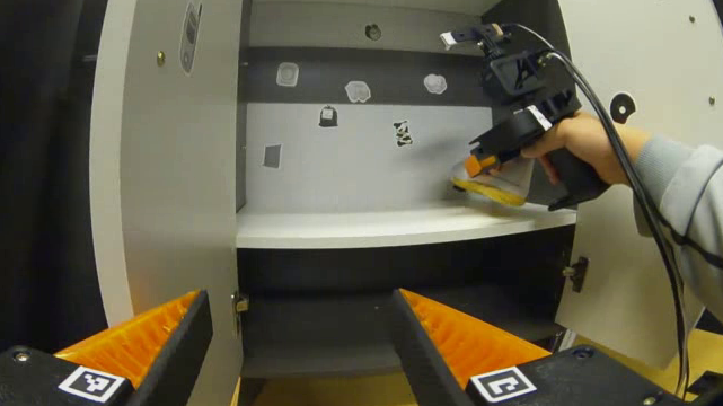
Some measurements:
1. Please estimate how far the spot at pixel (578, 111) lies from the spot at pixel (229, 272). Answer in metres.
About 0.398 metres, straight-line.
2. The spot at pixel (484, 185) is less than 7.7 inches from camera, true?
nope
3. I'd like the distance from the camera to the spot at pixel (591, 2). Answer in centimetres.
Roughly 32.9 centimetres.
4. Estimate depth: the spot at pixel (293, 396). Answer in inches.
18.1 inches or so.
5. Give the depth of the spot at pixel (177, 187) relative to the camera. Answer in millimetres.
Somewhere near 175 millimetres.
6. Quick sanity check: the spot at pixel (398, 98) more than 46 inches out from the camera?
nope
